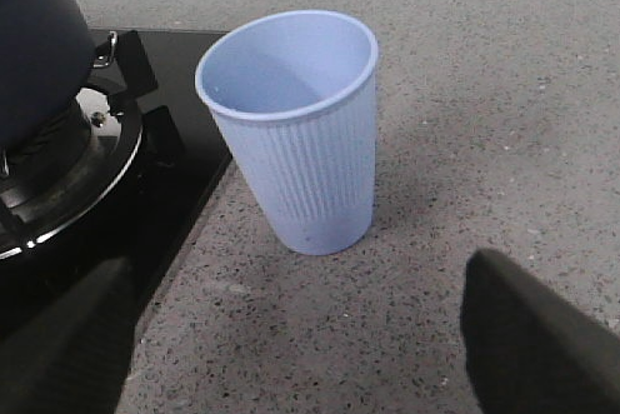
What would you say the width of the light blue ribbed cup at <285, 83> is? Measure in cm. My estimate is 7.0 centimetres.
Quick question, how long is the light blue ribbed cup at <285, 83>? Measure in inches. I make the light blue ribbed cup at <285, 83> about 4.6 inches.
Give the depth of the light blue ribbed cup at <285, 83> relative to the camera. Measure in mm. Estimated at 315 millimetres.
